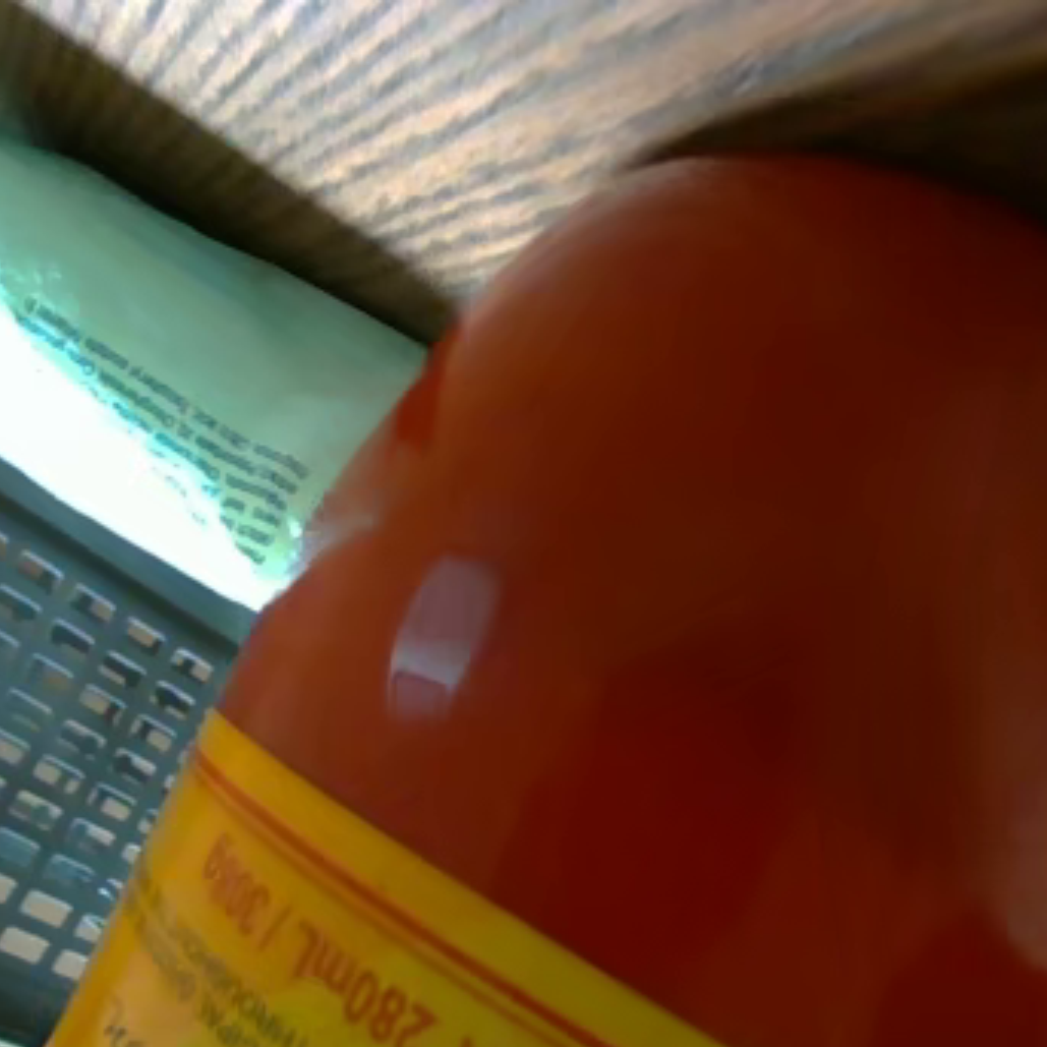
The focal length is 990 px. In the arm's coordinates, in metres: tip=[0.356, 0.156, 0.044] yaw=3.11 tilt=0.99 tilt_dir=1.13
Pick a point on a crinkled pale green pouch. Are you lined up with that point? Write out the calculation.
Crinkled pale green pouch: pixel (166, 380)
Spot straight below the gripper: (691, 437)
Error right in the image ≈ -0.054 m
Error up in the image ≈ -0.005 m (measured parallel to the ground, though from here the point appears above the landing spot)
Image right, in the arm's axes = (cos(yaw), sin(yaw)) = (cos(3.11), sin(3.11)) = (-1.000, 0.032)
Image up, in the arm's axes = (-sin(yaw), cos(yaw)) = (-0.032, -1.000)
Move = error right × image right + error up × image up = -0.054 × (-1.000, 0.032) + (-0.005) × (-0.032, -1.000) = (0.054, 0.003) m
Target = tip + move = (0.356, 0.156) + (0.054, 0.003) = (0.410, 0.159) m
Length of the move = √(0.054² + 0.003²) = 0.054 m
Lined up (within 0.02 m)? 0.054 ≥ 0.02, so no
